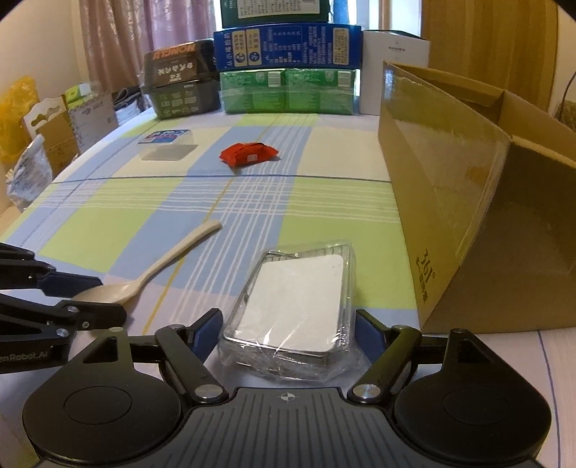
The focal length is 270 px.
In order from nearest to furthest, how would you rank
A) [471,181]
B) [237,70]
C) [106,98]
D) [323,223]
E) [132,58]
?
1. [471,181]
2. [323,223]
3. [237,70]
4. [106,98]
5. [132,58]

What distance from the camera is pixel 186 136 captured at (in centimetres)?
36.0

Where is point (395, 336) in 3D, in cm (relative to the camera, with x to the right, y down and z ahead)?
(3.9, 3.2, 8.9)

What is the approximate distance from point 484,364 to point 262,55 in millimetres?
533

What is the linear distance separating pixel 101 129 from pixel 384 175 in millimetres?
1329

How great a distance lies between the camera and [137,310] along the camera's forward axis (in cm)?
17.1

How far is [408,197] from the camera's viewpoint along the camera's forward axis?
0.208 metres

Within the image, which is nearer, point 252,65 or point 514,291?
point 514,291

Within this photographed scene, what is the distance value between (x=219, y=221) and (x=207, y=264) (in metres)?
0.055

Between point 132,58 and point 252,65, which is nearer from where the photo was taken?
point 252,65

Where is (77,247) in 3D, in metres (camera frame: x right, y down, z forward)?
(-0.229, -0.001, 0.226)

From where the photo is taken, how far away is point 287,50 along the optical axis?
15.42 inches

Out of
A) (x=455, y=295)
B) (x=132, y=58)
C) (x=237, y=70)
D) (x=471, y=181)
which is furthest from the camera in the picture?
(x=132, y=58)

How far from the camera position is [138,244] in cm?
22.5

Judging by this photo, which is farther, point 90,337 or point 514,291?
point 90,337

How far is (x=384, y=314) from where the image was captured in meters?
0.165

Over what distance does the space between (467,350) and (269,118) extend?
0.481 meters

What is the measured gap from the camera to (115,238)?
233 millimetres

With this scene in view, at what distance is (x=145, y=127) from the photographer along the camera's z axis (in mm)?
496

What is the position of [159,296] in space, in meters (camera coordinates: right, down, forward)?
(-0.095, 0.035, 0.181)

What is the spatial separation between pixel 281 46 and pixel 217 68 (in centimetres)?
13.4

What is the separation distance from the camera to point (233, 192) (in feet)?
0.918

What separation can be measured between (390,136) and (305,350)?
0.887ft
